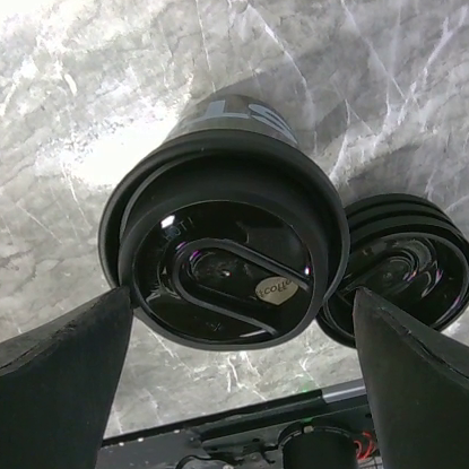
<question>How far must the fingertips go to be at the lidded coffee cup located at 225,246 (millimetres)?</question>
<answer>around 22mm</answer>
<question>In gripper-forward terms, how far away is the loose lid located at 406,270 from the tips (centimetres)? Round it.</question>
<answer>around 7cm</answer>
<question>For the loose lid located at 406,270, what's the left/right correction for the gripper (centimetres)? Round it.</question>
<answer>right 9cm</answer>
